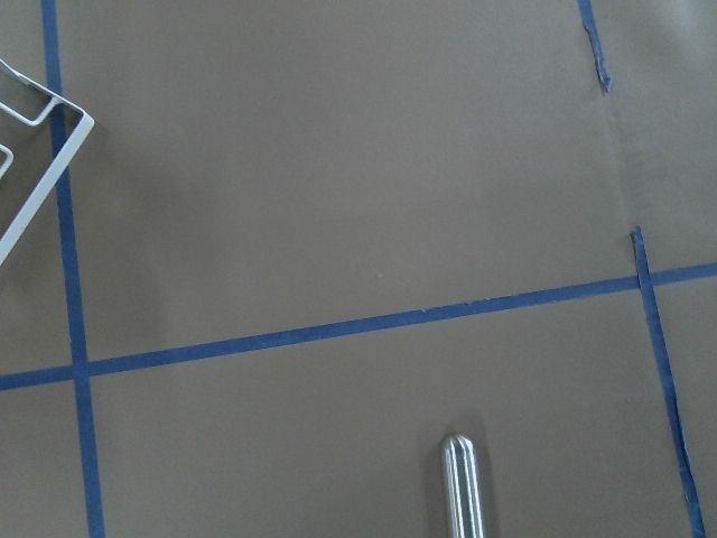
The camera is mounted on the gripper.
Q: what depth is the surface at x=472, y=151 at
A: 0.384 m
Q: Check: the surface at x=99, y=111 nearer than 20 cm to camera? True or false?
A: false
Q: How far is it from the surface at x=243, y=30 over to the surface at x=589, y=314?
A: 0.326 m
